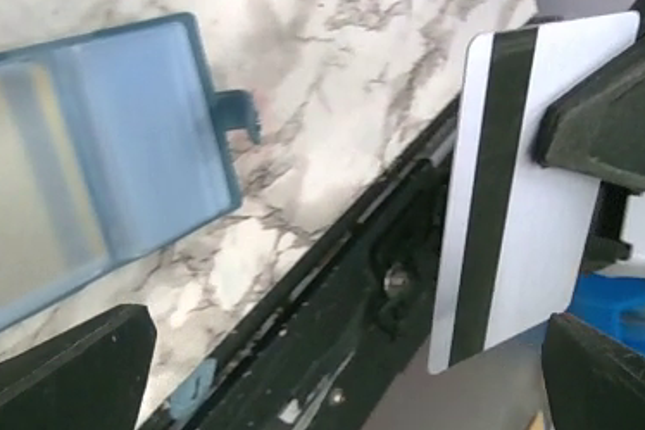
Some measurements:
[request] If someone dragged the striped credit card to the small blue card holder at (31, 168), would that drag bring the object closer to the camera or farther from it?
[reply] Farther.
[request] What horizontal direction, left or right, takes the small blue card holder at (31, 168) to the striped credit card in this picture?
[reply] Right.
